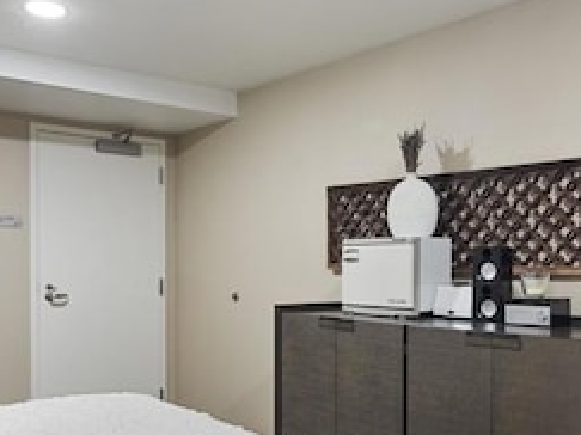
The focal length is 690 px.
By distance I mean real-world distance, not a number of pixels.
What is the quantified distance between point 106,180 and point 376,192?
2192 millimetres

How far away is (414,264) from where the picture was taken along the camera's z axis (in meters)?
2.93

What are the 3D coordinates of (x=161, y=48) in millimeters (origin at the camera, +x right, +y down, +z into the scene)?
(-677, -872, 3743)

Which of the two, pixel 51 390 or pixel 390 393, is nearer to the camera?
pixel 390 393

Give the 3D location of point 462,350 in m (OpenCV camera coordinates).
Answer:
(0.61, 0.48, 2.40)

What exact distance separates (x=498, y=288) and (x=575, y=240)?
39cm

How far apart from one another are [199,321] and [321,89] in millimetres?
1903

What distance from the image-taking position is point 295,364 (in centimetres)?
313

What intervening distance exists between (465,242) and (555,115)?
0.67 m

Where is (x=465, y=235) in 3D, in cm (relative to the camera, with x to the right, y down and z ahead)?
(80, 9, 315)

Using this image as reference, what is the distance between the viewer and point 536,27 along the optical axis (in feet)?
9.71

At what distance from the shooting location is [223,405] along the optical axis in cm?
463

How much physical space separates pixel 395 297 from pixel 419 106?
3.36ft

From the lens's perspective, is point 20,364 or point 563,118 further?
point 20,364

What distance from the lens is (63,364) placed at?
15.3 ft

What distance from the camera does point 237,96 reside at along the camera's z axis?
4710 millimetres

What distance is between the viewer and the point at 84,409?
2.23m

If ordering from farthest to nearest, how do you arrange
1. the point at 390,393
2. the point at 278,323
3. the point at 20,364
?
the point at 20,364 > the point at 278,323 > the point at 390,393

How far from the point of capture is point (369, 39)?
3581 millimetres

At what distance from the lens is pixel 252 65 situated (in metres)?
4.07

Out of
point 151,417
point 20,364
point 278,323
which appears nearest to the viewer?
point 151,417

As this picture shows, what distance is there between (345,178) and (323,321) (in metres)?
1.09
